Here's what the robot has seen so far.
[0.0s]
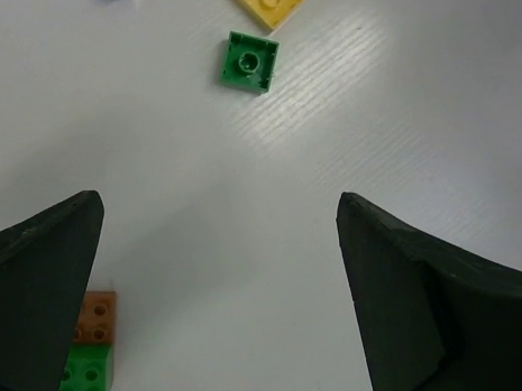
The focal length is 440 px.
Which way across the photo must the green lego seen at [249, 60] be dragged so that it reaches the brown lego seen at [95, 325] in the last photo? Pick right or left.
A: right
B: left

B

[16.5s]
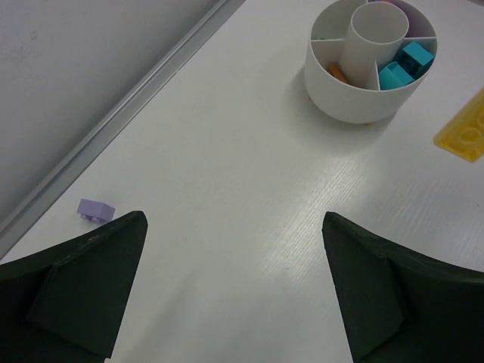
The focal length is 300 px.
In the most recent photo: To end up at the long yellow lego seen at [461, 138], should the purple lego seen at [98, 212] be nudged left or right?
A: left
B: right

B

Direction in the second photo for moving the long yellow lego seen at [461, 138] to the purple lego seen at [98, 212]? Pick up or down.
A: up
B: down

B

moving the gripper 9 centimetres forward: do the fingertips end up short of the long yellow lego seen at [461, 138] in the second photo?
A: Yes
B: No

A

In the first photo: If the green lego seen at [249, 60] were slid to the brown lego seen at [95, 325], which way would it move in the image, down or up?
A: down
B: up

A

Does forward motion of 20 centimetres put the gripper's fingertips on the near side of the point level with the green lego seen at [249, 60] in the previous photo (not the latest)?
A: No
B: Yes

A

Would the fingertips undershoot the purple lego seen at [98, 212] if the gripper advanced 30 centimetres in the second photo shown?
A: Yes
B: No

B

